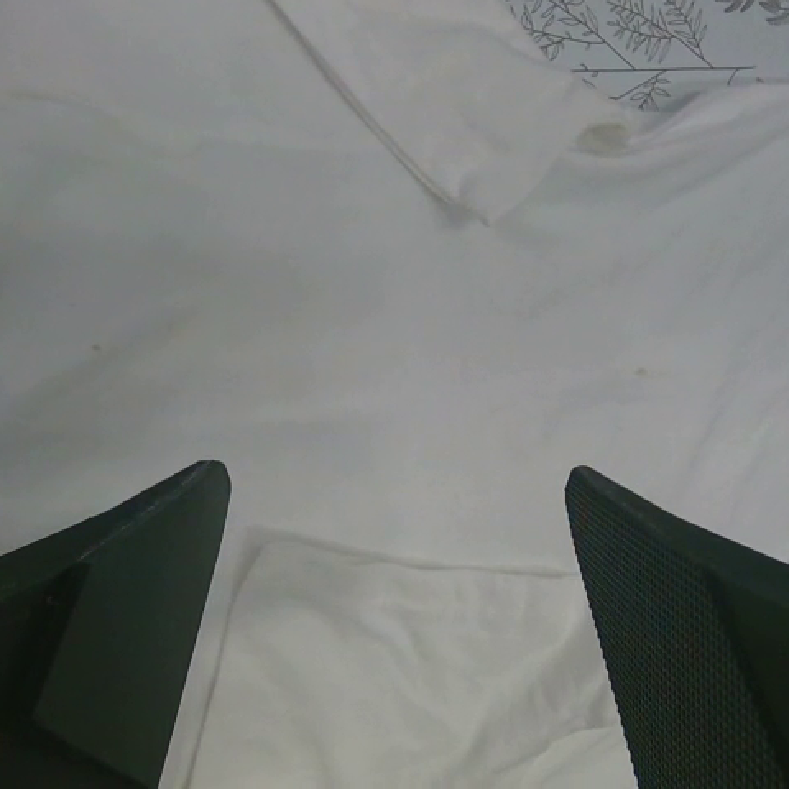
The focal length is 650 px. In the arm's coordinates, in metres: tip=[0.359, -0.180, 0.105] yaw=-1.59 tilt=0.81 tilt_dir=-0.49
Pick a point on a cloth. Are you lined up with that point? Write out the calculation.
Cloth: pixel (193, 267)
Going straight down, the gripper lands at: (288, 411)
Gap right in the image: about -0.030 m
Gap up in the image: about 0.049 m
Image right, in the arm's axes = (cos(yaw), sin(yaw)) = (cos(-1.59), sin(-1.59)) = (-0.019, -1.000)
Image up, in the arm's axes = (-sin(yaw), cos(yaw)) = (1.000, -0.019)
Move = gap right * image right + gap up * image up = -0.030 * (-0.019, -1.000) + 0.049 * (1.000, -0.019) = (0.050, 0.029) m
Target = tip + move = (0.359, -0.180) + (0.050, 0.029) = (0.409, -0.151) m
Distance to move = sqrt(0.050^2 + 0.029^2) = 0.058 m
Lined up (within 0.02 m)? 0.058 >= 0.02, so no
